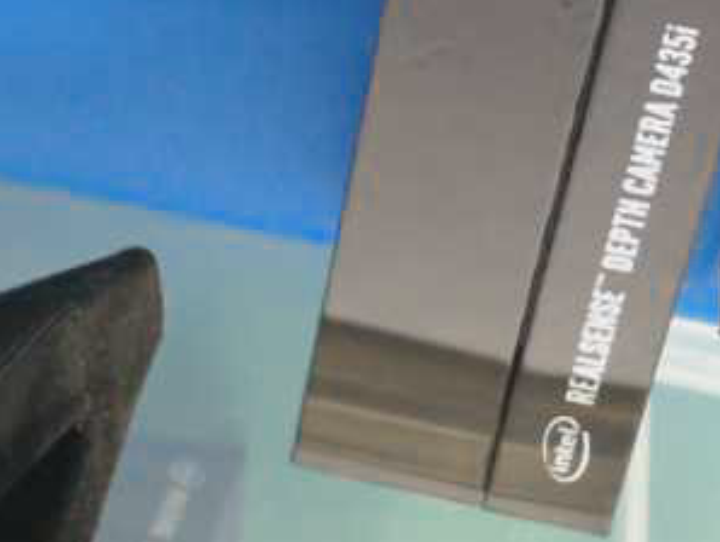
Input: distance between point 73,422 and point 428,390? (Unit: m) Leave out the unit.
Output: 0.115
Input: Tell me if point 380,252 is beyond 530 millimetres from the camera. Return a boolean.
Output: False
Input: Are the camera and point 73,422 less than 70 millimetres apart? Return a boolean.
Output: False
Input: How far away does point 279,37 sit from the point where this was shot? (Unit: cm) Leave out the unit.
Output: 31.4
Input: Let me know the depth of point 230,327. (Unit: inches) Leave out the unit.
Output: 14.1
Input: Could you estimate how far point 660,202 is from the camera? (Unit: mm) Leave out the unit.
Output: 227
